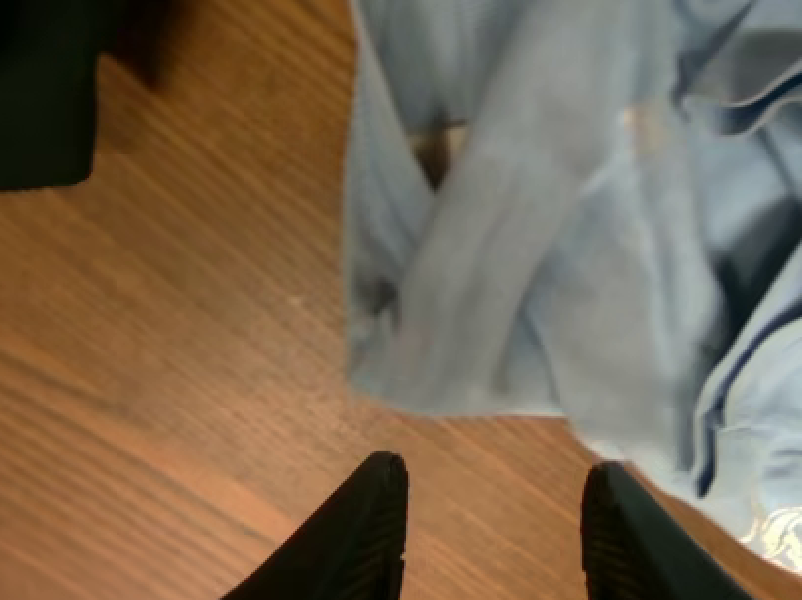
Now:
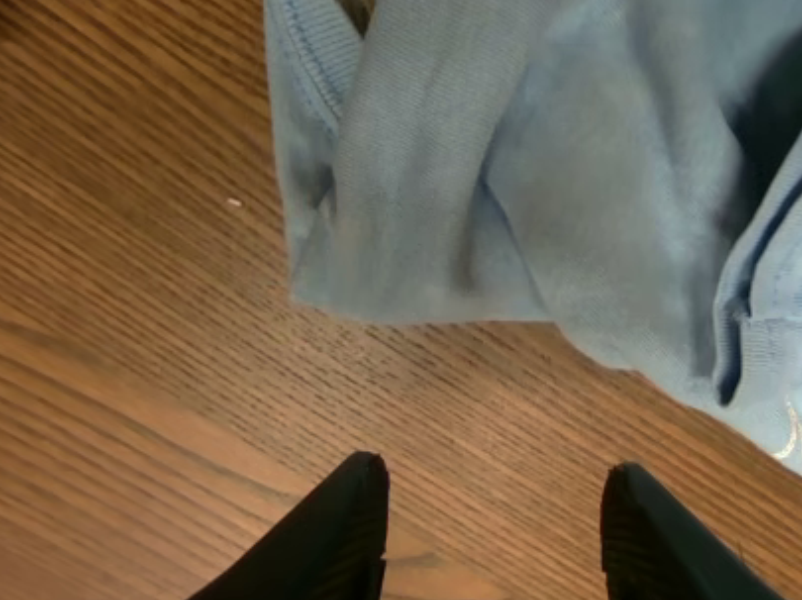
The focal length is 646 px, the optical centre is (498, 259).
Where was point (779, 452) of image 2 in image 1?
[743, 537]
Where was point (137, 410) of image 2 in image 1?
[179, 473]
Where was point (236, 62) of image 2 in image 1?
[315, 188]
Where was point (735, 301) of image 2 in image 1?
[712, 413]
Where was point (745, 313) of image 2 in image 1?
[720, 424]
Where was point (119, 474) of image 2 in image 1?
[151, 530]
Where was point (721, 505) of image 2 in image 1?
hidden
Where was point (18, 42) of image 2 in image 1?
[129, 155]
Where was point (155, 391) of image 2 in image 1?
[199, 456]
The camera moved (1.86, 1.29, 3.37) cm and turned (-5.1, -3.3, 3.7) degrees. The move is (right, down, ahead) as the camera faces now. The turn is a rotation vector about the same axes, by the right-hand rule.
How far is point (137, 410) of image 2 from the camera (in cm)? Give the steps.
Match in image 1: (179, 473)
Lens distortion: small
Without the rotation = (179, 473) rotated by (5.1, 3.3, -3.7) degrees = (243, 424)
Shift in x = 243 - 137 = 106 px
Pixels from centre = 243 - 498 = -255 px
Depth = (focal length · move right - pixels from centre · move ahead) / shift = (646 · 1.86 - (-255) · 3.37) / 106 = (1201.56 - (-859.35)) / 106 = 2060.91 / 106 = 19.4 cm
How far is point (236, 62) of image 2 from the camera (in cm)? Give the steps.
Match in image 1: (315, 188)
Lens distortion: small
Without the rotation = (315, 188) rotated by (5.1, 3.3, -3.7) degrees = (346, 141)
Shift in x = 346 - 236 = 110 px
Pixels from centre = 346 - 498 = -152 px
Depth = (focal length · move right - pixels from centre · move ahead) / shift = (646 · 1.86 - (-152) · 3.37) / 110 = (1201.56 - (-512.24)) / 110 = 1713.8 / 110 = 15.6 cm
